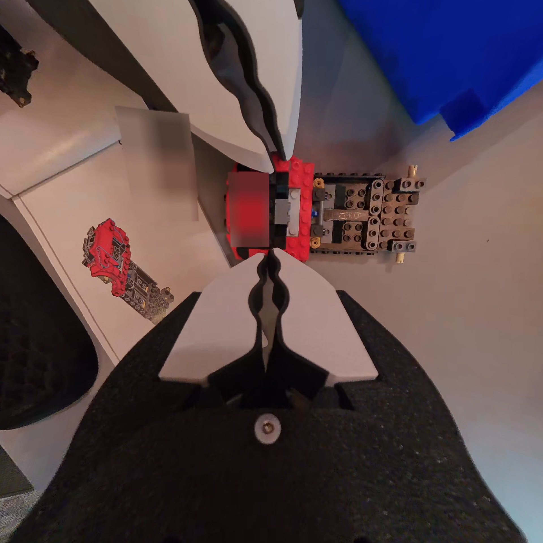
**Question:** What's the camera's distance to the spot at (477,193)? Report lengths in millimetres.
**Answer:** 162mm

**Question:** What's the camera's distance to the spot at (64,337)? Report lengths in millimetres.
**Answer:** 177mm

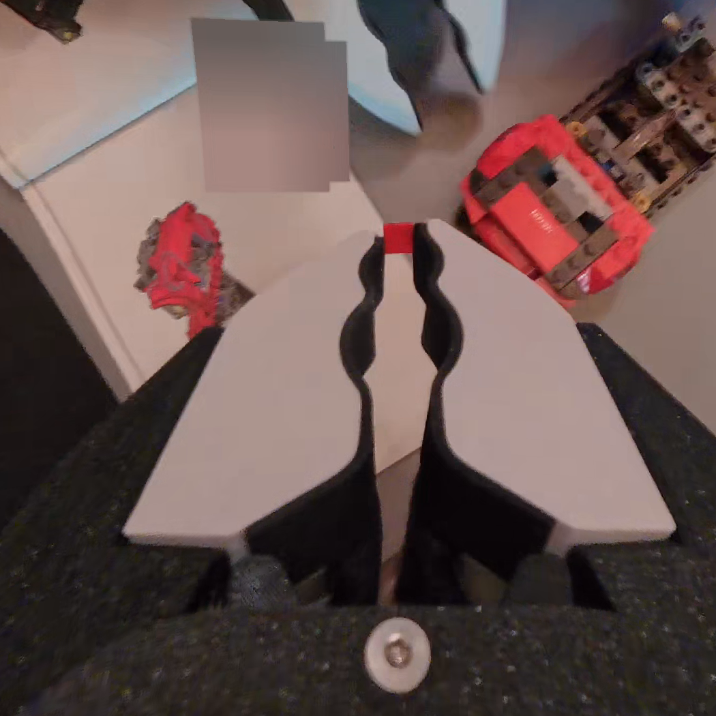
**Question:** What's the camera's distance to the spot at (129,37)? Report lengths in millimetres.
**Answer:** 228mm

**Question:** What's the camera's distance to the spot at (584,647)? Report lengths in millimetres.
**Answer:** 53mm

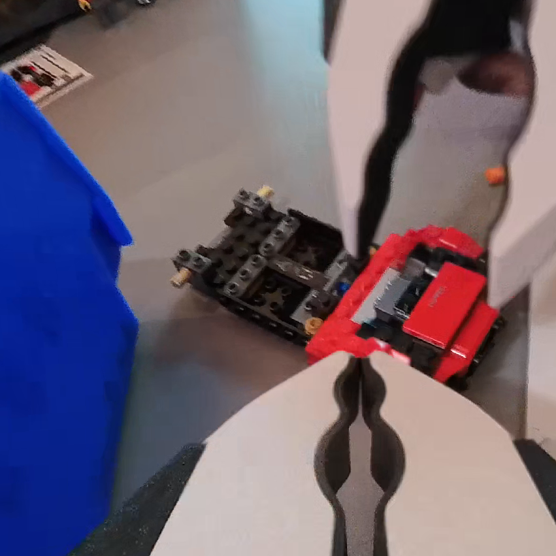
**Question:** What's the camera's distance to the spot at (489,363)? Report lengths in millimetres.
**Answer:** 188mm

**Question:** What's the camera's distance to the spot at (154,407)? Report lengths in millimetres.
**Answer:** 209mm

